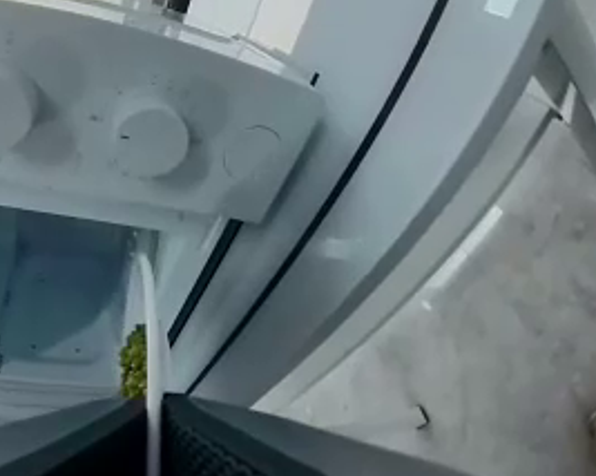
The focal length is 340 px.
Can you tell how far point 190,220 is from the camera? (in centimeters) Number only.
25

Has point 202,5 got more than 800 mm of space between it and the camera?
Nope.

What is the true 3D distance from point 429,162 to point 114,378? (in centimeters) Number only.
44

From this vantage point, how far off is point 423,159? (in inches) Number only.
7

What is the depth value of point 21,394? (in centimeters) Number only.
29

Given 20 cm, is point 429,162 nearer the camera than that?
Yep.

